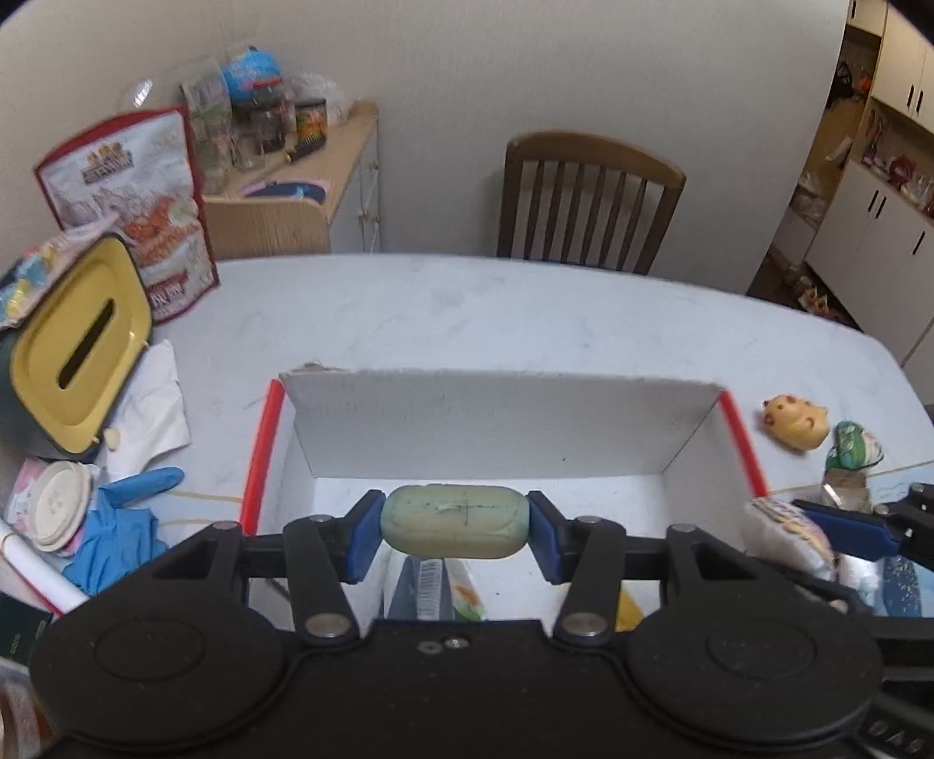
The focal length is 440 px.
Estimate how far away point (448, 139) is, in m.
0.890
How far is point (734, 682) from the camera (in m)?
0.040
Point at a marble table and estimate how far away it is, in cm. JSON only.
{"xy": [467, 309], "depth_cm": 41.9}
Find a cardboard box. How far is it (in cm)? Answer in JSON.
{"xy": [502, 420], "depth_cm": 25.4}
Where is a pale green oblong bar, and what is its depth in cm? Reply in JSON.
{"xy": [456, 521], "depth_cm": 11.9}
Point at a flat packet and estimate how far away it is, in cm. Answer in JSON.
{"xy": [435, 587], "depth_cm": 19.4}
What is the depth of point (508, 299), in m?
0.434
